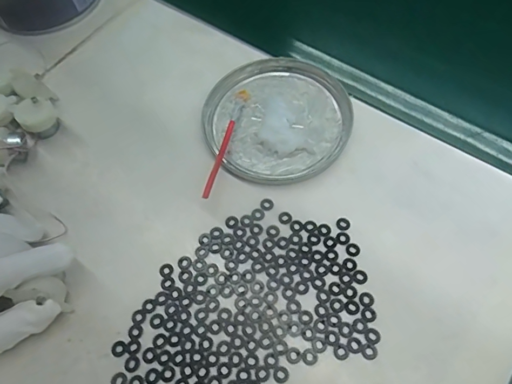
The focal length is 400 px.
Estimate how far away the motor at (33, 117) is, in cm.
35.9
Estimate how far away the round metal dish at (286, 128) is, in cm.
35.7
